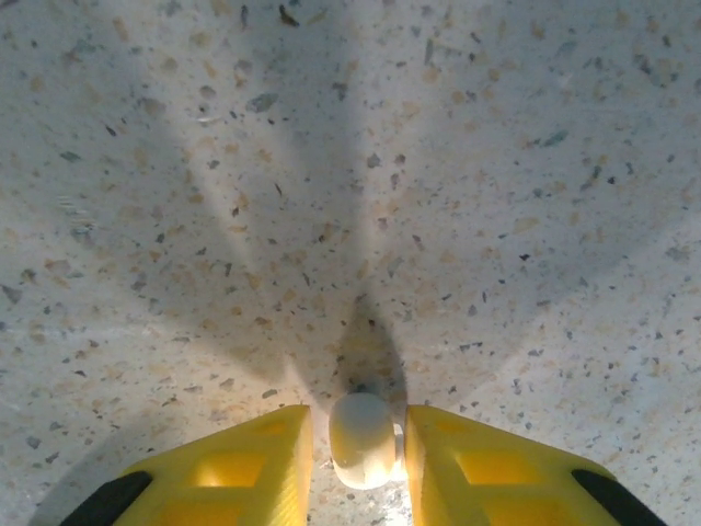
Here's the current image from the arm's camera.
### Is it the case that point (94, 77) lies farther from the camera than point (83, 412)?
No.

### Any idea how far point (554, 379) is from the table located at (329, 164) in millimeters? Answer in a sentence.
The distance is about 79 millimetres.

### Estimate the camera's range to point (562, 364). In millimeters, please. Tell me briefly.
Looks like 106 millimetres.

